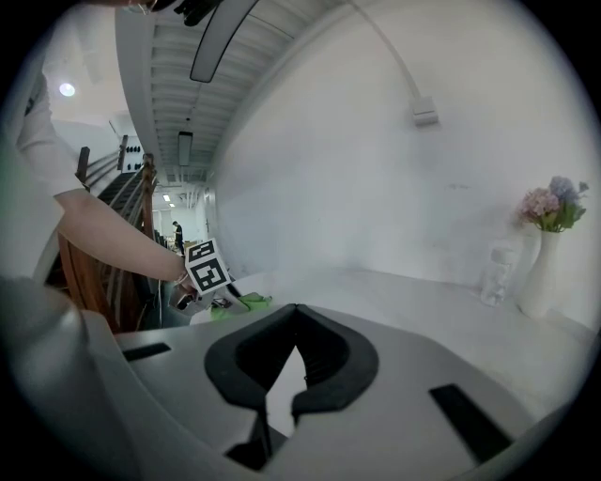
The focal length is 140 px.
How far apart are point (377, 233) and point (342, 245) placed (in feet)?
0.57

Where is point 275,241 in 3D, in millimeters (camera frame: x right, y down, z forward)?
(-171, 47, 1075)

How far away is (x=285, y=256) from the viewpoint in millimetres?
1004

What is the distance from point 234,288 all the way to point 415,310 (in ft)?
1.52

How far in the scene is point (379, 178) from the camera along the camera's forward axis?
1.565 feet

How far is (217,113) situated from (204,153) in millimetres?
1475

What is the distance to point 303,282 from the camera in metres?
0.52

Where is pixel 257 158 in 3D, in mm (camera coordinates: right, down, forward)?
(-358, -693, 1153)

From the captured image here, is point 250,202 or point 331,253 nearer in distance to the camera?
point 331,253

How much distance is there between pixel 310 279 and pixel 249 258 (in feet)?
3.82

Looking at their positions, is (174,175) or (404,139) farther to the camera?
(174,175)

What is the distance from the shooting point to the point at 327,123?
0.60m

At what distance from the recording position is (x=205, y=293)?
224mm

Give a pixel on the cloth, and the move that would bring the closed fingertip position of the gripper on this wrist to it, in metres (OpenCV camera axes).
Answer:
(253, 302), offset (-0.108, 0.117, 0.230)

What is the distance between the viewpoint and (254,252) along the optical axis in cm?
139.5

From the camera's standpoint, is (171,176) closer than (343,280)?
No

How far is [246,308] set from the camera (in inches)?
12.44

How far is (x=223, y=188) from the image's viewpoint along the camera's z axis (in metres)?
2.10
